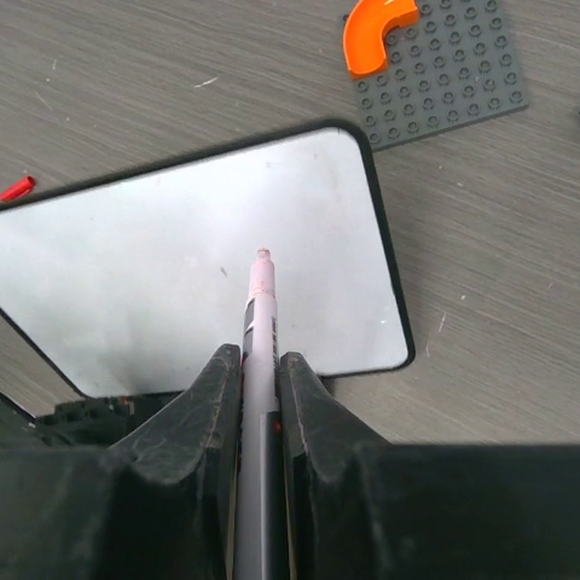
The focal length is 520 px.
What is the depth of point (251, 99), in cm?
48.4
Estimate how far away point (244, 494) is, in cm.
9.5
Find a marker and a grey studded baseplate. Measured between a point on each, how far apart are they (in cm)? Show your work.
Marker: at (261, 537), depth: about 8.6 cm
Grey studded baseplate: at (450, 85), depth: about 42.1 cm
Gap in the image plane: about 25.7 cm
Depth gap = 42.1 - 8.6 = 33.5 cm
Total distance = sqrt(gap in the image plane^2 + depth gap^2) = sqrt(25.7^2 + 33.5^2) = 42.2 cm
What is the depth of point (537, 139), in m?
0.404
